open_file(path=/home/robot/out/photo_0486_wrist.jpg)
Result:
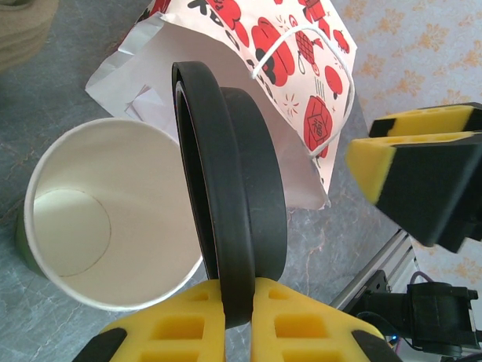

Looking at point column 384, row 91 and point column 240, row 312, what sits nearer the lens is point column 240, row 312.
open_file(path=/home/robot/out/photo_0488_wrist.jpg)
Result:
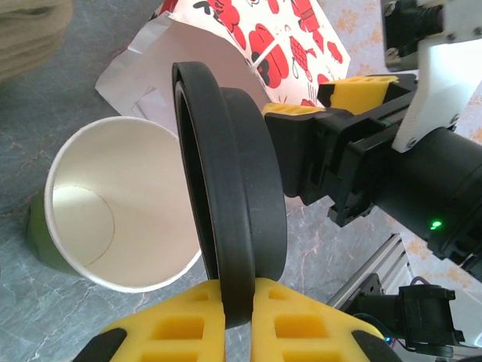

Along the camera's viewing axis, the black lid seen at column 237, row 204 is 0.069 metres out.
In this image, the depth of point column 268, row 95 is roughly 0.269 metres.
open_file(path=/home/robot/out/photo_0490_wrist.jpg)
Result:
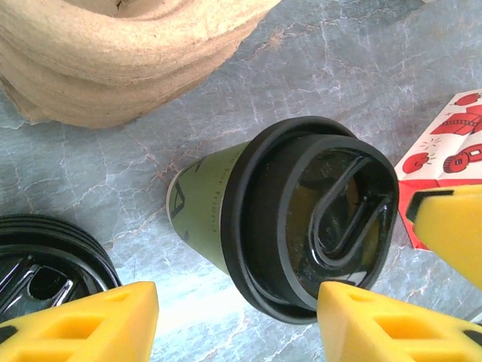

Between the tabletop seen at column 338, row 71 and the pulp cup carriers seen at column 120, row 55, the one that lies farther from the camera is the tabletop.
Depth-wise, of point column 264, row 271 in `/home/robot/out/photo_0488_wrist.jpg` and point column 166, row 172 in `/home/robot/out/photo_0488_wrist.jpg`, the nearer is point column 264, row 271 in `/home/robot/out/photo_0488_wrist.jpg`.
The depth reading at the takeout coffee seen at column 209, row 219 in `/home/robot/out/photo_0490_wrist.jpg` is 0.133 metres.
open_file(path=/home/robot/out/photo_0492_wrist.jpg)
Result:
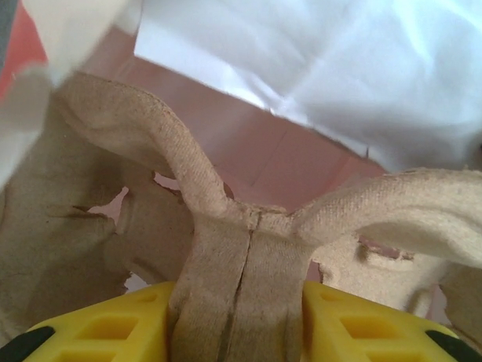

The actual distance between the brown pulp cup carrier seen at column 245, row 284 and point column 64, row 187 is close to 0.069 metres.
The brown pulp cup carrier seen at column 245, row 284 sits 0.068 metres from the camera.
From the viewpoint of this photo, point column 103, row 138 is 0.082 metres away.
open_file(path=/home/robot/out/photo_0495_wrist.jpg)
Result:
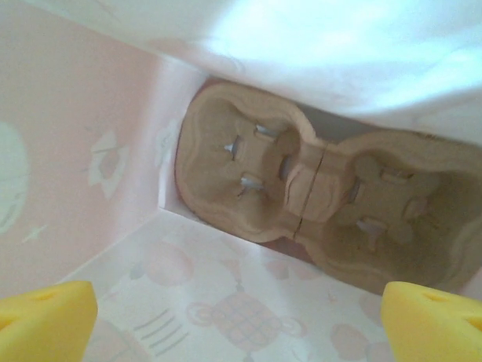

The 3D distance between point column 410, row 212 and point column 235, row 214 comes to 0.140 metres.
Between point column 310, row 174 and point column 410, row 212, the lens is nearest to point column 310, row 174.
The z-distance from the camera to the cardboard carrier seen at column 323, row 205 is 0.209 metres.
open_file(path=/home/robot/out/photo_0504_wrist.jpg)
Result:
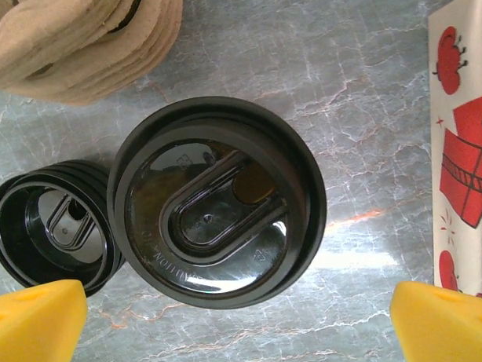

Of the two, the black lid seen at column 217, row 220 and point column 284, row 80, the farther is point column 284, row 80.
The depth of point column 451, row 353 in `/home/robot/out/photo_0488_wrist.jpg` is 0.394 metres.
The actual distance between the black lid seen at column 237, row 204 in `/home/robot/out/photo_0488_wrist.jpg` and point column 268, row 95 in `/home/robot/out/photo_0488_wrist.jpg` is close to 0.217 metres.
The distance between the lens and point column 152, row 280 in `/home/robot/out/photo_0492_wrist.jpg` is 0.105 metres.
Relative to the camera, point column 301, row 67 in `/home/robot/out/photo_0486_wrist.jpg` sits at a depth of 0.290 metres.
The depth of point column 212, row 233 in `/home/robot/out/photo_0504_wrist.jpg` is 0.116 metres.
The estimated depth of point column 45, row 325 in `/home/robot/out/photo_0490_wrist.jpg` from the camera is 0.064 metres.
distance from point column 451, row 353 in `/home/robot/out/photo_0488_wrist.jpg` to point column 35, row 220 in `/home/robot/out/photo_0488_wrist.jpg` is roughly 0.484 metres
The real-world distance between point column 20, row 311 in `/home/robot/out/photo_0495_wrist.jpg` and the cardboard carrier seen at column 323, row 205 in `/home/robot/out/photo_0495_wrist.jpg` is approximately 0.176 metres.
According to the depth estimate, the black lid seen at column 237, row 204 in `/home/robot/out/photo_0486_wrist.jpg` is 0.070 metres from the camera.
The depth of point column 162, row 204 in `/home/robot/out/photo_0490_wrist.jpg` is 0.208 metres.
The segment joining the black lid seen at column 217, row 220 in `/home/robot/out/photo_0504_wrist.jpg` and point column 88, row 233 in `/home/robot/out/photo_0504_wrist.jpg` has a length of 0.136 metres.
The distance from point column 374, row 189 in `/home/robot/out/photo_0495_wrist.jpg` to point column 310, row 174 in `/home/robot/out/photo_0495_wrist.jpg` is 0.081 metres.
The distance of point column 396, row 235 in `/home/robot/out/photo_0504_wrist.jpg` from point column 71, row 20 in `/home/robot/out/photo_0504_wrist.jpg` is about 0.237 metres.
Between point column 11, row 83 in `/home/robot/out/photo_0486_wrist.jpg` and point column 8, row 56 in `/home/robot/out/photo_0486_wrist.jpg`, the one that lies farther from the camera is point column 11, row 83 in `/home/robot/out/photo_0486_wrist.jpg`.
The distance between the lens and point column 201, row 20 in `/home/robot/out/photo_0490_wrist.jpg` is 0.083 metres.
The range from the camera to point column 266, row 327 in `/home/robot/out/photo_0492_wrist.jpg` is 0.066 metres.
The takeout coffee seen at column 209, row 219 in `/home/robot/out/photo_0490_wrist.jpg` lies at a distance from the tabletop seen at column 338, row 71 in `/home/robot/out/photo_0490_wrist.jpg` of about 0.240 metres.
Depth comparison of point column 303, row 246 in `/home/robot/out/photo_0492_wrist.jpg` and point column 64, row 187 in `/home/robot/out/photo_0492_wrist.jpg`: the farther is point column 64, row 187 in `/home/robot/out/photo_0492_wrist.jpg`.
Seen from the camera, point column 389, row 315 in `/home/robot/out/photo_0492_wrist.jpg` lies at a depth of 0.070 metres.
